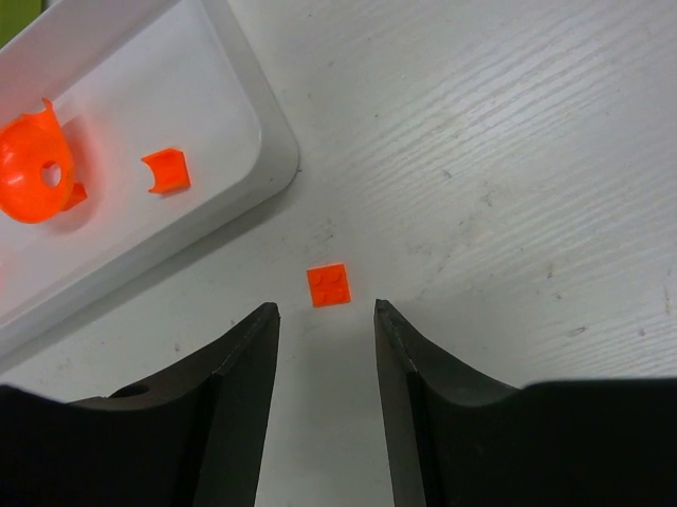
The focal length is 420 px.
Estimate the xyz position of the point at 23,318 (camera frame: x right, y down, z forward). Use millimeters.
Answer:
(-140, 27, 182)

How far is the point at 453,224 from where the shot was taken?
163mm

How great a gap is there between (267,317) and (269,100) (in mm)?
90

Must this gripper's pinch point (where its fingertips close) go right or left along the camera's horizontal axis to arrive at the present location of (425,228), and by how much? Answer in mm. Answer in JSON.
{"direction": "right", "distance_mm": 39}

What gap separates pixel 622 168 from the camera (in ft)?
0.481

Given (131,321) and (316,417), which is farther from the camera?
(131,321)

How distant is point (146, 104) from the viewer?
191mm

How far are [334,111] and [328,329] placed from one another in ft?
0.298

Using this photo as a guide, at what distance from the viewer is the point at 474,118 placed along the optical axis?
158 mm

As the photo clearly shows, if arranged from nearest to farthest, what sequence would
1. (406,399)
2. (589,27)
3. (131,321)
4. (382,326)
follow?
1. (406,399)
2. (382,326)
3. (589,27)
4. (131,321)

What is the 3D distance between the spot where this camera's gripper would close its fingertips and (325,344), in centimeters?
3.6

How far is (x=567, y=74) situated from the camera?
0.489 ft

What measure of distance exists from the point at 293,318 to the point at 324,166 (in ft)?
0.218

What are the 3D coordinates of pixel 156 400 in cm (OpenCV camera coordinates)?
(-3.0, 2.3, 6.6)

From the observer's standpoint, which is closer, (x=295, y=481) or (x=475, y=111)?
(x=475, y=111)

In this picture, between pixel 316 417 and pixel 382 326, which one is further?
pixel 316 417

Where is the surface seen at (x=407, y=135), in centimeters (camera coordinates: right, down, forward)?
(2.7, -4.8, 16.5)

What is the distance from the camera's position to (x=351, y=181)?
0.563ft

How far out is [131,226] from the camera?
198 mm

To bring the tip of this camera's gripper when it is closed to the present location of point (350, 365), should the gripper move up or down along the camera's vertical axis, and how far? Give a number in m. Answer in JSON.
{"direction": "down", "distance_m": 0.027}

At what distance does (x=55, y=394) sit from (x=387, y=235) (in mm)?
197

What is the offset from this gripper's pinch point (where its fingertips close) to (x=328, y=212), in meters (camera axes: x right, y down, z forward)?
(0.000, -0.037, 0.026)

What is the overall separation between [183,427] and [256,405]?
49mm

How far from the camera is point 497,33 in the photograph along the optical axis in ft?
0.505

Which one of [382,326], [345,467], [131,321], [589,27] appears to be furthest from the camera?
[131,321]

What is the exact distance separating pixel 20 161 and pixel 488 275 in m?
0.213

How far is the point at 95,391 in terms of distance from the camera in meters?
0.214
